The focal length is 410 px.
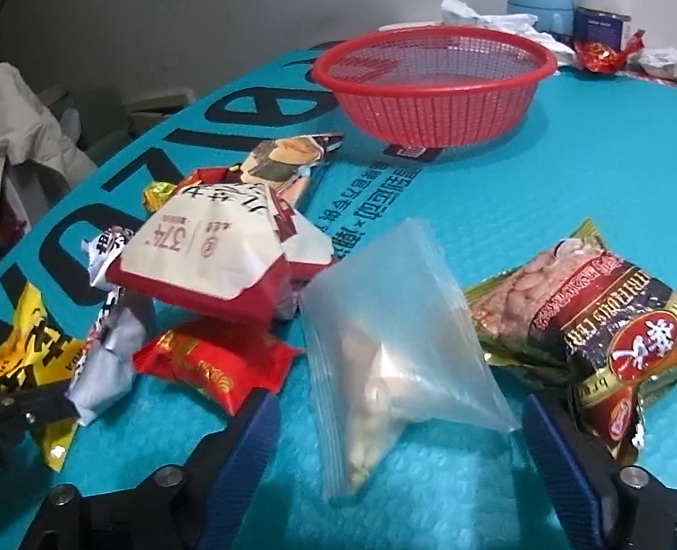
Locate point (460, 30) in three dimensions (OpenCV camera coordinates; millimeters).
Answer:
(102, -224, 308)

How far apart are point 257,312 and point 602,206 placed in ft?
0.619

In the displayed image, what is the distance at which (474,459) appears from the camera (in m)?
0.121

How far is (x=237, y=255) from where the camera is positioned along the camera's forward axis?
12.8 centimetres

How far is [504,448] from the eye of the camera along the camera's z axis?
0.121 m

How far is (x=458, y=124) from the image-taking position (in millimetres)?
229

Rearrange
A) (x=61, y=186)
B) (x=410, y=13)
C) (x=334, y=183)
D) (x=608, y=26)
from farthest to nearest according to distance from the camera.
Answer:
(x=61, y=186)
(x=410, y=13)
(x=608, y=26)
(x=334, y=183)

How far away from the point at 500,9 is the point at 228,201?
0.508 m

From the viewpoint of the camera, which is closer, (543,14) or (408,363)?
(408,363)

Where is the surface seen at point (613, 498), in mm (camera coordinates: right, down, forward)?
(51, 44, 56)

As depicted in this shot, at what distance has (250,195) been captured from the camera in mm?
147

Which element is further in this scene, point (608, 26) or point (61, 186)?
point (61, 186)

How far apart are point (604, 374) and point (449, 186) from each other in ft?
0.544

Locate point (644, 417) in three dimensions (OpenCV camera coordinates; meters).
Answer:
(0.108, 0.052, 0.108)

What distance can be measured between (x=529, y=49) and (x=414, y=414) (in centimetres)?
29.5

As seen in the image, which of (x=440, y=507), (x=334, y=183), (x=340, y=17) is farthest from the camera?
(x=340, y=17)

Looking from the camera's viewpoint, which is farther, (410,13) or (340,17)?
(340,17)

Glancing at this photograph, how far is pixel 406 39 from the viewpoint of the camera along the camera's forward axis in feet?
1.056

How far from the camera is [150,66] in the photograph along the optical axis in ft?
2.997

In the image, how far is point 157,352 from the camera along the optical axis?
0.490ft

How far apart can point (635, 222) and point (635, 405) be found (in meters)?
0.136

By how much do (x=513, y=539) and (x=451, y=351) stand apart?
6.6cm

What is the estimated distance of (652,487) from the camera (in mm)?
54
